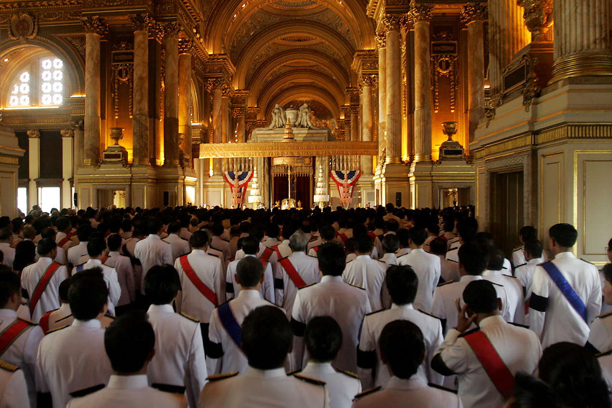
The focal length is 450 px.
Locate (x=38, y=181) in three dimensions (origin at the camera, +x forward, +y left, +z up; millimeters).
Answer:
(23573, 14036, 1177)

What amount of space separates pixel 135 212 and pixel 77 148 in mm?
10413

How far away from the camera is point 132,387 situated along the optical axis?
6.65 feet

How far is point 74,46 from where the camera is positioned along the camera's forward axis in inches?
825

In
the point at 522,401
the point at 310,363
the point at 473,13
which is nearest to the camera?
the point at 522,401

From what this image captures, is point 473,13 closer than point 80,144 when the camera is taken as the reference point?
Yes

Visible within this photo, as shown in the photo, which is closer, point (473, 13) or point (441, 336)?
point (441, 336)

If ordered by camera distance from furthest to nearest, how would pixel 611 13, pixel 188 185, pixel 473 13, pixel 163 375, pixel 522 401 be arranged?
1. pixel 188 185
2. pixel 473 13
3. pixel 611 13
4. pixel 163 375
5. pixel 522 401

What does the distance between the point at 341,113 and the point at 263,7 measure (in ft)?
50.9

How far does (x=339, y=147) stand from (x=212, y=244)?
47.6ft

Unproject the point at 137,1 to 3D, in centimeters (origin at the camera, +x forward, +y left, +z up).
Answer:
(1790, 670, 806)

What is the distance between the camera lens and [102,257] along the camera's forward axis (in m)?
5.39

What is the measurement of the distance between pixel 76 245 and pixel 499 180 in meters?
7.33

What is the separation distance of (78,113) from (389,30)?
15.1m

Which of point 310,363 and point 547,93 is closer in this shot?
point 310,363

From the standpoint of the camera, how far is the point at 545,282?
3.85m

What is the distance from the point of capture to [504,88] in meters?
8.15

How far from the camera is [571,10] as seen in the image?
247 inches

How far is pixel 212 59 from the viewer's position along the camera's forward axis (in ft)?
92.2

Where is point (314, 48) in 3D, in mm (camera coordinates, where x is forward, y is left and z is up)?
(41938, -812, 14349)

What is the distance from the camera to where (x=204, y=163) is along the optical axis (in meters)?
28.1

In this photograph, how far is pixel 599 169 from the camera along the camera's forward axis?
5.71m

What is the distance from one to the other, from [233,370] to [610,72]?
5.98 meters
